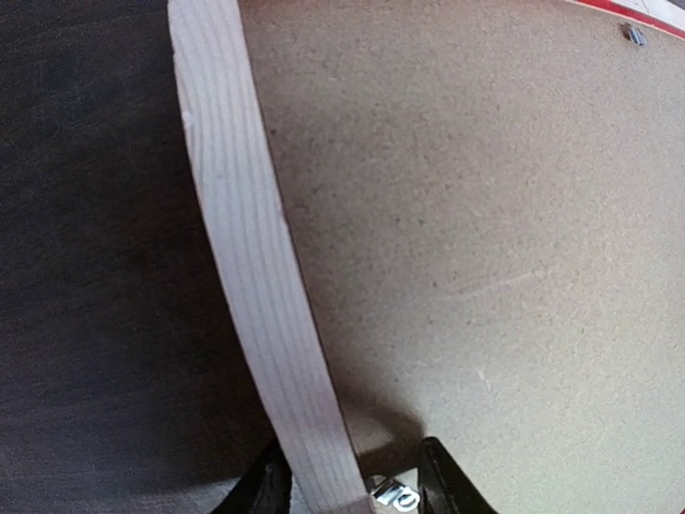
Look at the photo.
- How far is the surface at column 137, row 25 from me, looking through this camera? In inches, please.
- 2.7 inches
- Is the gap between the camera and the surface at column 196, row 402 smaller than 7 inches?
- Yes
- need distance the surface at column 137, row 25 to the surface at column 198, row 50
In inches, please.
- 1.0 inches
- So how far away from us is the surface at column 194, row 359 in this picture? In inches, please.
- 3.4 inches
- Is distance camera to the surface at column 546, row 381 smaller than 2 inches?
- No
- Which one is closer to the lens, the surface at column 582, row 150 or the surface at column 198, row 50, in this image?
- The surface at column 198, row 50
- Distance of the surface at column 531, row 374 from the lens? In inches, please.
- 4.7 inches
